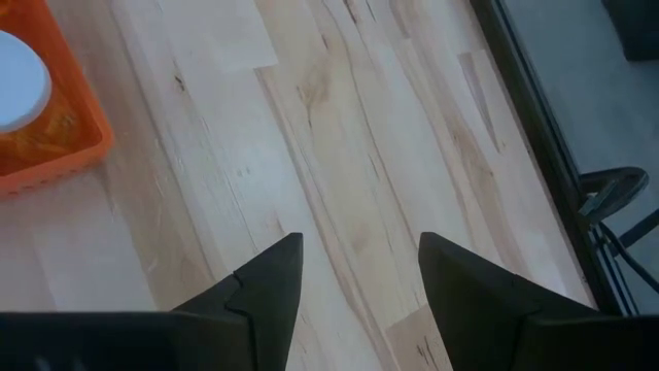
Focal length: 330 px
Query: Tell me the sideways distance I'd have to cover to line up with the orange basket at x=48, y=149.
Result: 13.8 centimeters to the left
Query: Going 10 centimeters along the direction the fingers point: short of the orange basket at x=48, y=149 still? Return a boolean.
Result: false
